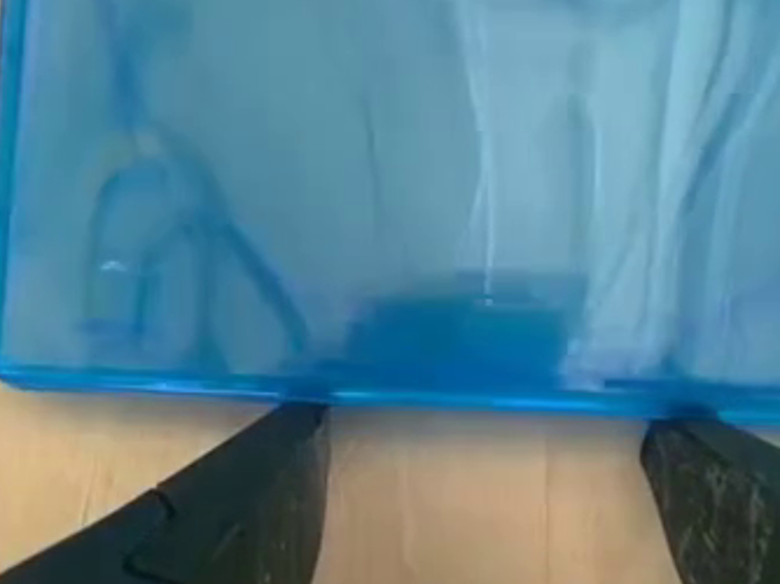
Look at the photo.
Across and up/down, how far is the translucent blue jewel case at [582, 141] from where the TCP is pointing? No need to be exact.
right: 2 cm, up: 4 cm
If the end effector travels 6 cm straight along where it's pointed, does it stop short of the translucent blue jewel case at [582, 141]?
no
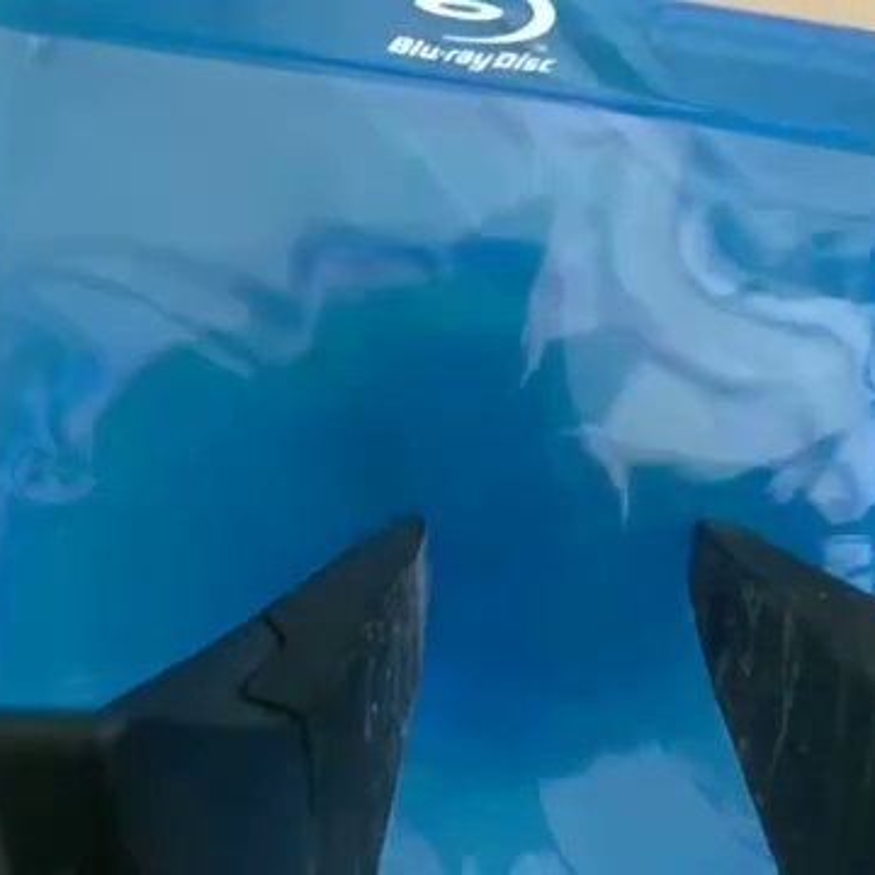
Across and up/down, how far is the blue jewel case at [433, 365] from where the TCP is pointing? No need to be exact.
left: 2 cm, up: 3 cm
